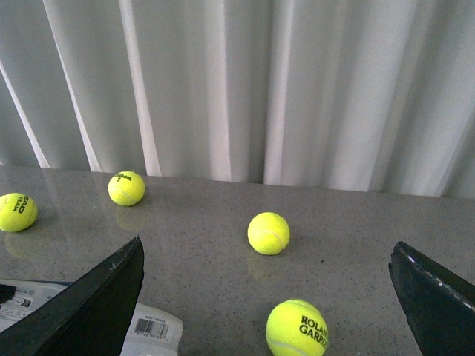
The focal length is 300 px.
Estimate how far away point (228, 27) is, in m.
0.506
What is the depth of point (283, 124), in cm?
58.9
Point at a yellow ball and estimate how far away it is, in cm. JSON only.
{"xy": [18, 211], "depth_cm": 50.7}
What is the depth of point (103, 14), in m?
0.546
